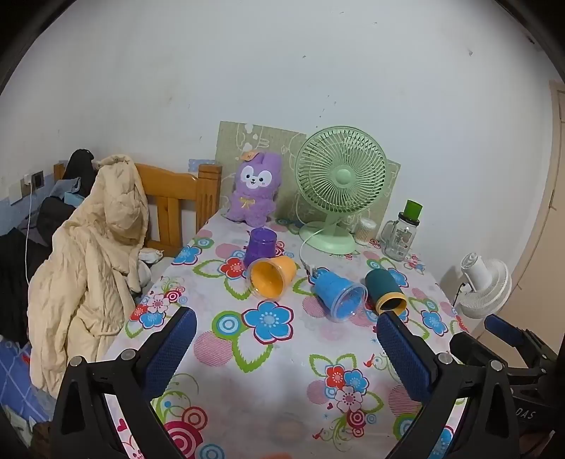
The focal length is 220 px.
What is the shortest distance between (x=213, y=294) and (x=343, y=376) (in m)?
0.255

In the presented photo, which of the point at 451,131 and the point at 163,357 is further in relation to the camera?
the point at 451,131

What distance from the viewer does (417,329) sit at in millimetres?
364

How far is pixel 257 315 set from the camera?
344 millimetres

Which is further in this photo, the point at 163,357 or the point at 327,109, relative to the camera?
the point at 327,109

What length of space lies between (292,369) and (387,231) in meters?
0.541

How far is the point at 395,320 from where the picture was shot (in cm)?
9.4

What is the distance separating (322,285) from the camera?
1.265 ft

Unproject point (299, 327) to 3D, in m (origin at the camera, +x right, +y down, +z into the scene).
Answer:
(0.024, 0.133, 0.340)

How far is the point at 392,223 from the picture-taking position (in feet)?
2.040

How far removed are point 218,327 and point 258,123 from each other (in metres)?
0.572

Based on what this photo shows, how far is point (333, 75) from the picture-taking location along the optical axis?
1.618 feet

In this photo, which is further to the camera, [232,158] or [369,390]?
[232,158]

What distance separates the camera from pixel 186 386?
209 millimetres

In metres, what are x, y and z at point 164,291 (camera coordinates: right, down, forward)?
(-0.212, 0.080, 0.337)

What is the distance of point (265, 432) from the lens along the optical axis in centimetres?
18.0

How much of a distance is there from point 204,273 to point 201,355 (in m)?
0.187
